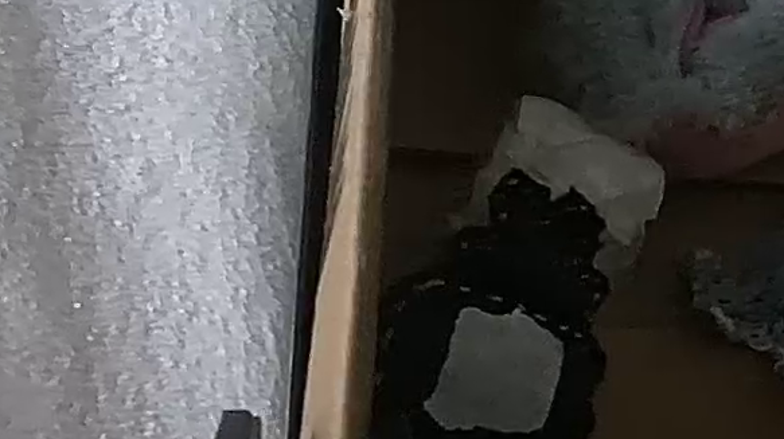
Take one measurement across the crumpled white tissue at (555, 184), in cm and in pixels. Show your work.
Real span: about 3.5 cm
Edges: (492, 153), (644, 229)
Span in the image = sqrt((644 - 492)^2 + (229 - 153)^2) = 170 px
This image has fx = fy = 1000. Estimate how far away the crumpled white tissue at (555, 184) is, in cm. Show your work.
Distance = focal length * real span / span in the image = 1000 * 3.5 / 170 = 20.6 cm
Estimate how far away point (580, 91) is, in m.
0.200
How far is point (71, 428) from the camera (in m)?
0.217
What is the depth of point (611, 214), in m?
0.194
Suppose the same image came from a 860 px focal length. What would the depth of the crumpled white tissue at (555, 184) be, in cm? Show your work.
Distance = focal length * real span / span in the image = 860 * 3.5 / 170 = 17.7 cm
